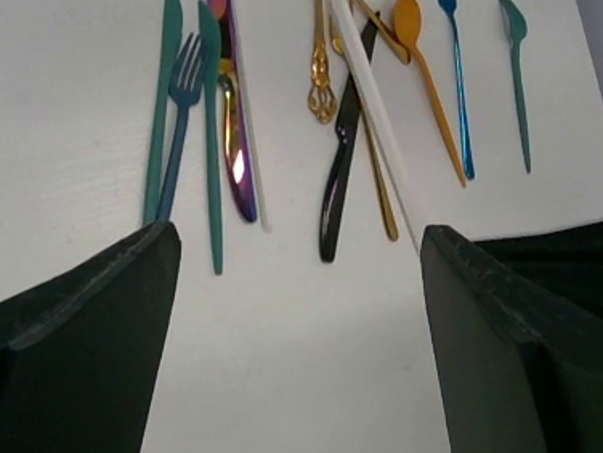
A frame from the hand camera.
Is the gripper positioned right of where the smaller gold spoon seen at (424, 74) is?
No.
Which horizontal direction in the frame leads the ornate gold fork seen at (318, 26) to the blue-grey fork seen at (182, 116)?
Left.
As seen in the frame, on which horizontal side of the iridescent purple knife seen at (228, 74) are the fingertips?
Right.
Direction in the image for moving the blue-grey fork seen at (182, 116) to the ornate gold fork seen at (318, 26)? Answer up or down.
Up.
